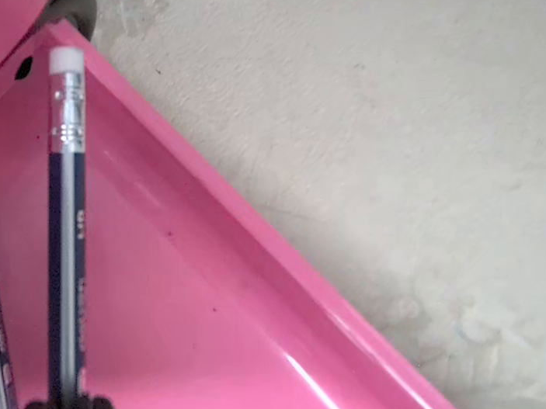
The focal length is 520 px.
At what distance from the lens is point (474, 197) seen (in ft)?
0.648

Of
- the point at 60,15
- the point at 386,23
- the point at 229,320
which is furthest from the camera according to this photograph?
the point at 386,23

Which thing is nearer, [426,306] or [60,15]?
[60,15]

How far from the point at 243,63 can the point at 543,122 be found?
0.097m

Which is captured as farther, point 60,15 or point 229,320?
point 229,320

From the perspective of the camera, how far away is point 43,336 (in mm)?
146

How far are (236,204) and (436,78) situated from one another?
96mm

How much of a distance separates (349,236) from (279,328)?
36 millimetres

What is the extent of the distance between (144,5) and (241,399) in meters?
0.122

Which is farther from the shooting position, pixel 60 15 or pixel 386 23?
pixel 386 23

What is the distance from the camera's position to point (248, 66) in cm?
18.2

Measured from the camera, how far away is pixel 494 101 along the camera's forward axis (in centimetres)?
20.5

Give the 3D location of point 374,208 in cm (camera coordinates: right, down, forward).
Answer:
(2.9, 0.0, 18.7)

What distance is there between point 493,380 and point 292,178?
3.00 inches

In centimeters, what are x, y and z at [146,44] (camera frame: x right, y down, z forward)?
(-4.1, -5.1, 17.2)

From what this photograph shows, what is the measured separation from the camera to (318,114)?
18.6cm

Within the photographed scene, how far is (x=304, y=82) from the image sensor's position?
0.612 ft

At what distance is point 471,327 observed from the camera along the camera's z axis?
19.1 cm

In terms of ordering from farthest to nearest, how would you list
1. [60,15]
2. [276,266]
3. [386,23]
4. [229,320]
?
[386,23]
[229,320]
[276,266]
[60,15]

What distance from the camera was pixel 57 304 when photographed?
0.083 metres

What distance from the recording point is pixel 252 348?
169 mm

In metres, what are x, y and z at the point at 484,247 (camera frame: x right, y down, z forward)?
(0.059, 0.010, 0.196)
